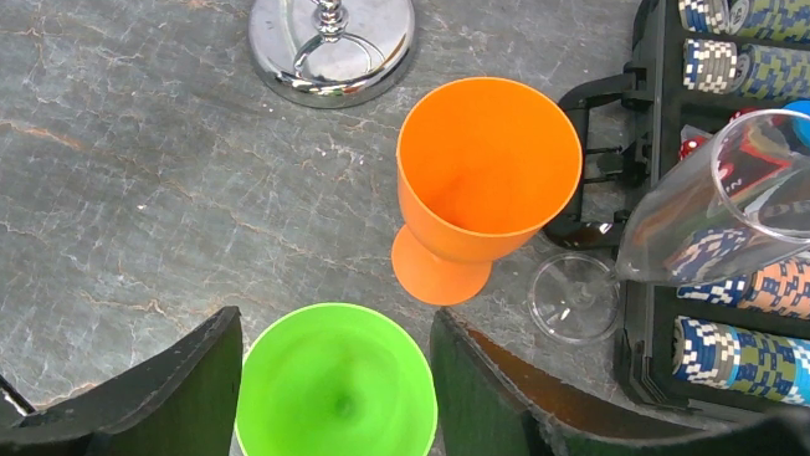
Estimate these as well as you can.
Input: Which of the green cup @ (334, 428) or the orange cup @ (488, 152) does not have the other one to its left, from the camera's view?
Output: the green cup
Input: If the arms must not cross, with one working from the image's left and the other from its right, which object goes to the right arm, the orange cup @ (488, 152) or the green cup @ (334, 428)?
Output: the orange cup
